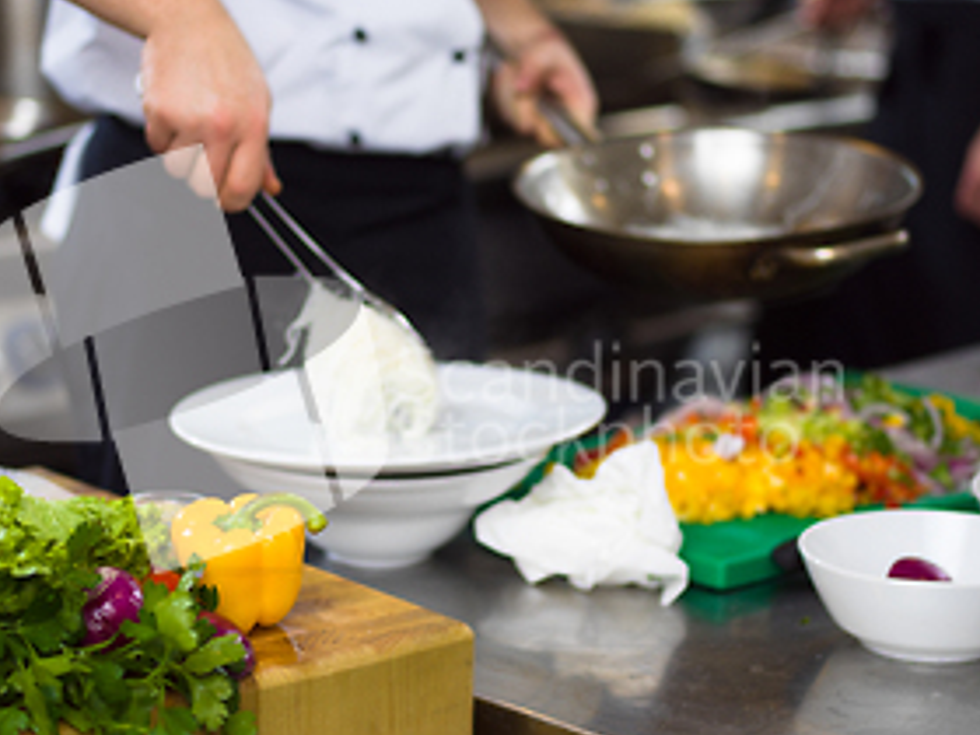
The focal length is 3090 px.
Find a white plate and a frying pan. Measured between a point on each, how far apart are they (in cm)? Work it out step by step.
White plate: pixel (449, 446), depth ≈ 208.1 cm
Frying pan: pixel (722, 208), depth ≈ 248.4 cm
Difference in the image plane ≈ 28.9 cm
Depth difference = 248.4 - 208.1 = 40.3 cm
Straight-line distance = √(difference in the image plane² + depth difference²) = √(28.9² + 40.3²) = 49.6 cm
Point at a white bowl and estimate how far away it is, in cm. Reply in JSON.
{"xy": [386, 509], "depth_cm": 209.0}
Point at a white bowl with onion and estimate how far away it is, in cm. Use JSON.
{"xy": [932, 579], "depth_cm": 197.8}
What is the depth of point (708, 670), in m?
1.975
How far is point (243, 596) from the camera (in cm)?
181.5
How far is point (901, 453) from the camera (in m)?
2.251
